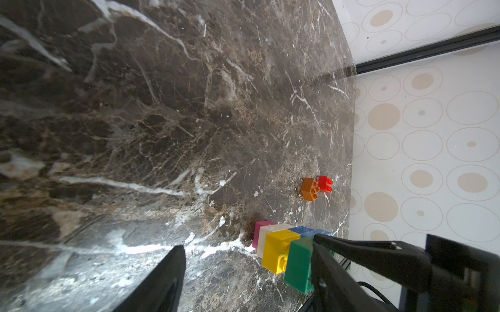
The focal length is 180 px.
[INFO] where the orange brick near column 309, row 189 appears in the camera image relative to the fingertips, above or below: above
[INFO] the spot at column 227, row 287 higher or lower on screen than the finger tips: lower
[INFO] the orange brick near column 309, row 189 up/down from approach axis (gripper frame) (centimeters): 11.6 down
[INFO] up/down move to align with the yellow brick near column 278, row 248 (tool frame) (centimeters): 7.0 down
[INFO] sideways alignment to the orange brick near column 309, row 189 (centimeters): 11.8 right
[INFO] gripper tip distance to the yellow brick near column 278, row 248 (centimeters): 9.5
